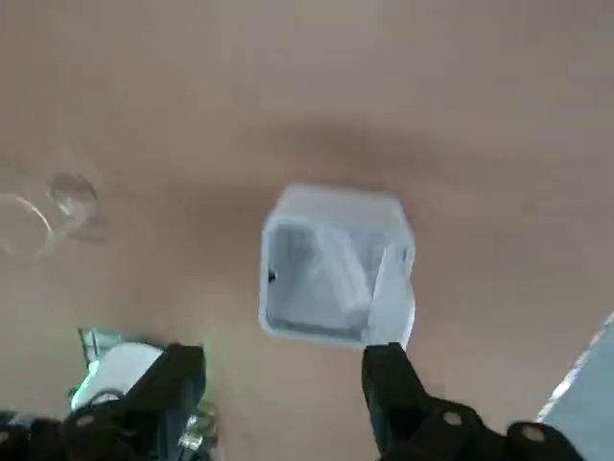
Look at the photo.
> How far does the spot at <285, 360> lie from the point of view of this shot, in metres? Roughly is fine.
Approximately 0.60 metres.
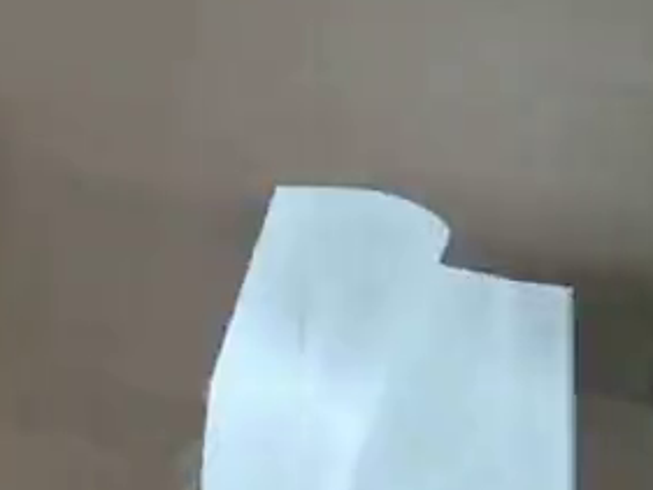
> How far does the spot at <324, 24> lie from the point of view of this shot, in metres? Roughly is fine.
Approximately 0.43 metres.
